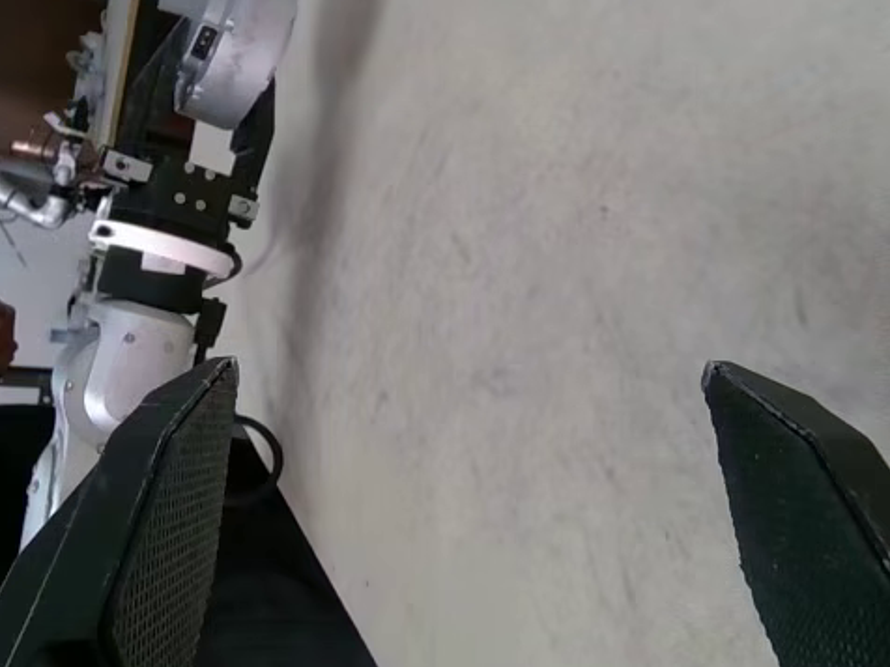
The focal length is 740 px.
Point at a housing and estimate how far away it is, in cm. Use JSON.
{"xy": [238, 4], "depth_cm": 32.0}
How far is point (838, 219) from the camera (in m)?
0.134
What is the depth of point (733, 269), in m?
0.152
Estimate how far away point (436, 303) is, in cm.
25.5
